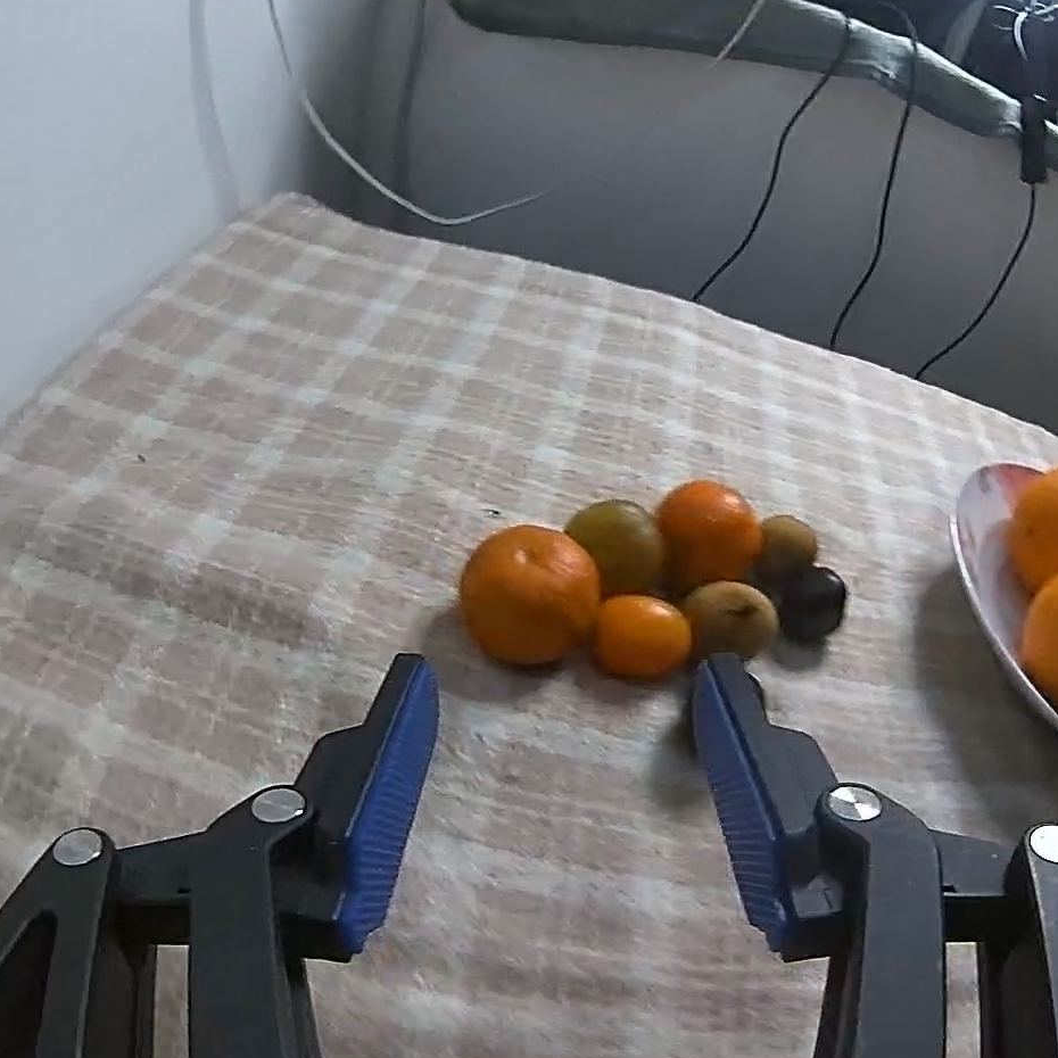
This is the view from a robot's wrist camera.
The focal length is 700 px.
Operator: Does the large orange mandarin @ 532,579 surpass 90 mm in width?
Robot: no
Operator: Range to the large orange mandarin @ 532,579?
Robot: 183 mm
